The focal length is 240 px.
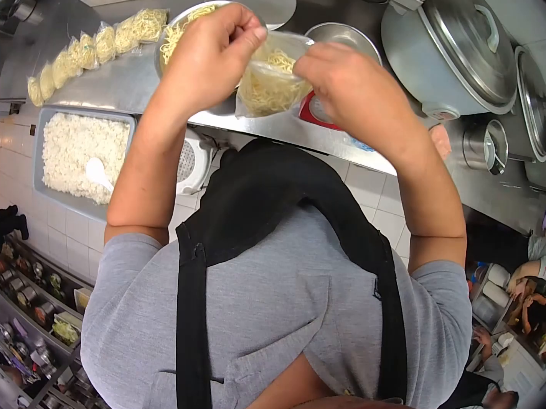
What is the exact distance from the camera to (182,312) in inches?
6.93

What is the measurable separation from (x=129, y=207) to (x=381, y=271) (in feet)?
1.062

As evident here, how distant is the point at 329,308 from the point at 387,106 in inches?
7.62

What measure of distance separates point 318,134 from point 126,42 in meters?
0.639

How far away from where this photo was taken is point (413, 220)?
33.2cm

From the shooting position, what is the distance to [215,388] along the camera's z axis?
5.13 inches

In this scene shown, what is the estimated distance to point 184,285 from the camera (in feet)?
0.648

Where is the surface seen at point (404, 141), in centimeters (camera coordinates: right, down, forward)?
(13.5, -6.1, 20.5)

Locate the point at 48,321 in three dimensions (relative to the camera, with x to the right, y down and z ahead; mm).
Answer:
(-1558, 893, 938)

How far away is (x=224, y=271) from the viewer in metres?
0.214

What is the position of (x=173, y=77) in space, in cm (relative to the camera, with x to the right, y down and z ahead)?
(-8.9, -11.6, 17.9)

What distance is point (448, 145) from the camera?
606mm

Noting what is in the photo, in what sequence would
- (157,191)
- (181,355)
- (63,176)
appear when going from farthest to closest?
1. (63,176)
2. (157,191)
3. (181,355)

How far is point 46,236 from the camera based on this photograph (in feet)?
5.006

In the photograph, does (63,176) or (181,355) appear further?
(63,176)

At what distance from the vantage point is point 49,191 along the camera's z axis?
0.744 metres

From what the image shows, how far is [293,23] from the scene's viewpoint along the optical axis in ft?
1.928

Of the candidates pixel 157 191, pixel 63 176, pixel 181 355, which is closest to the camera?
pixel 181 355

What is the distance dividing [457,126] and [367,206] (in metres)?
1.004

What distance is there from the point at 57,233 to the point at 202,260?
2.347m

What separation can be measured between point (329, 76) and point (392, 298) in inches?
8.87
